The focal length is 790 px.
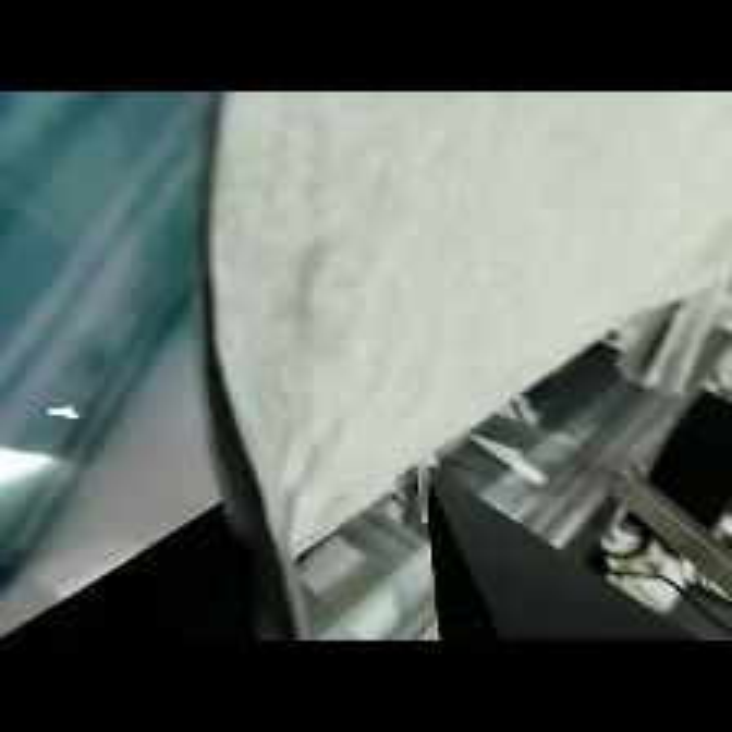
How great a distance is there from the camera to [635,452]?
54.3 centimetres

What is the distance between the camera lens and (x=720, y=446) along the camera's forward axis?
66.1 centimetres

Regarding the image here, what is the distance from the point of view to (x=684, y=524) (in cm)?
53.3

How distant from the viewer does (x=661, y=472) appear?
26.84 inches

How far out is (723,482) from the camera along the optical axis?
2.151 feet

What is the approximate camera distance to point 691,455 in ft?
2.196

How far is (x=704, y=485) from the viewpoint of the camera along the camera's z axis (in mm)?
663
